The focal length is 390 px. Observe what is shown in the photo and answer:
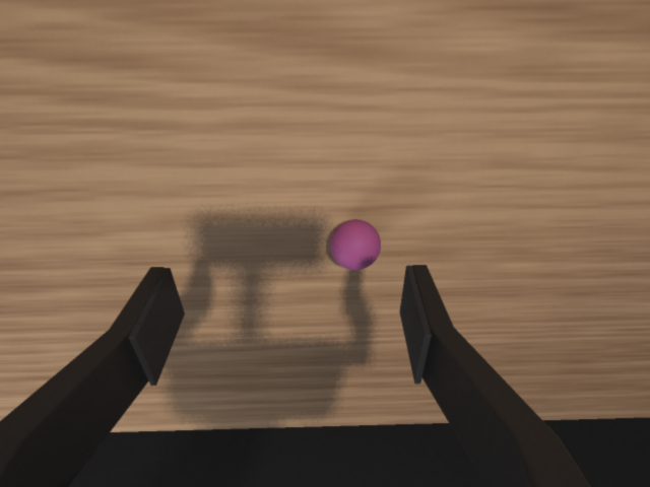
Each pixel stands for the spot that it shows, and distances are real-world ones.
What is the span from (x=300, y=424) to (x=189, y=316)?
157 millimetres

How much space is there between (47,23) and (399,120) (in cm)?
16.1

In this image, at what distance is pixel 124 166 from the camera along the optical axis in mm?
204

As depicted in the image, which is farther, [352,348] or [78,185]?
[352,348]

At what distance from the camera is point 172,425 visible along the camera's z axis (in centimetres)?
34.6

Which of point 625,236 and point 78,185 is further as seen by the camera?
point 625,236

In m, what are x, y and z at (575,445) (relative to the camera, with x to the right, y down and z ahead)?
(0.408, 0.330, 0.634)

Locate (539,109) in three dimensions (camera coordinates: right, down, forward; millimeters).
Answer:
(106, -66, 192)

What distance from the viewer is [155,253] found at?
9.30 inches

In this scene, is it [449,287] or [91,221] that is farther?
[449,287]

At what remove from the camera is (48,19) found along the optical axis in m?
0.165

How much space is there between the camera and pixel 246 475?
599 millimetres

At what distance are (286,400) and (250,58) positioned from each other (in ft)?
0.868

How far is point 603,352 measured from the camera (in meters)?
0.303

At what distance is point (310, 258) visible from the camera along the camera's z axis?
242 millimetres

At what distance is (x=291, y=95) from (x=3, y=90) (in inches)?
5.25

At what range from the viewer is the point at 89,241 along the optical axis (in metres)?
0.230
